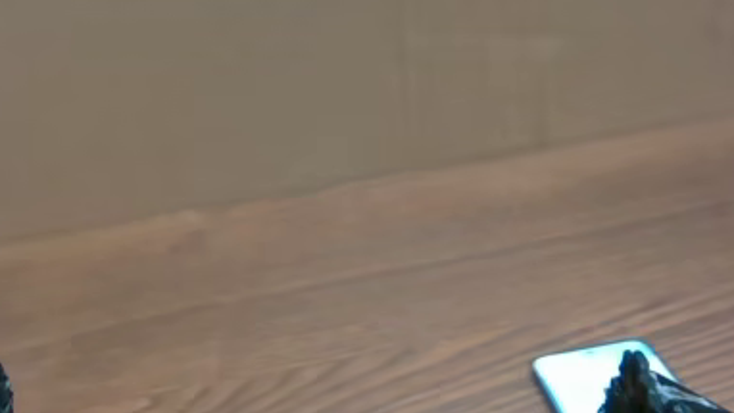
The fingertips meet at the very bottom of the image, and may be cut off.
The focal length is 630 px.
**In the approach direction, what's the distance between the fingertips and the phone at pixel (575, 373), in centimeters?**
22.0 cm

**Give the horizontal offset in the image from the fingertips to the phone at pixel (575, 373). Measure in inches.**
6.2 in to the right

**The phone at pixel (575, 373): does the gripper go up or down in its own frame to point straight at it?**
down

